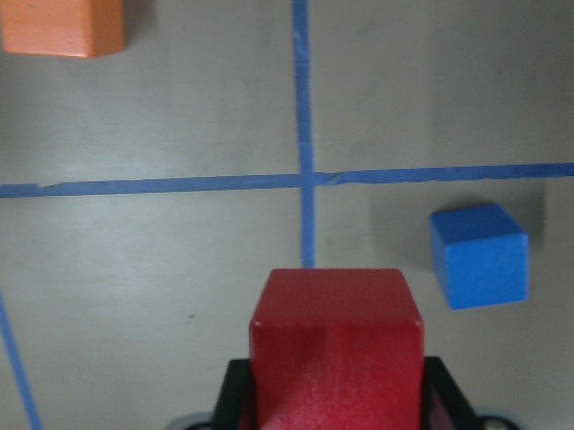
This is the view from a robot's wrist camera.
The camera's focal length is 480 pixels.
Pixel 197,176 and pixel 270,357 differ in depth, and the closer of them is pixel 270,357.
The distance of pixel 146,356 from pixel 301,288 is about 26.8 centimeters.
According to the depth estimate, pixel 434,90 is 29.9 centimeters from the camera.
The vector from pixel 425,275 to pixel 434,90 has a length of 13.1 centimeters.
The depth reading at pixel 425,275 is 34.8 centimeters.
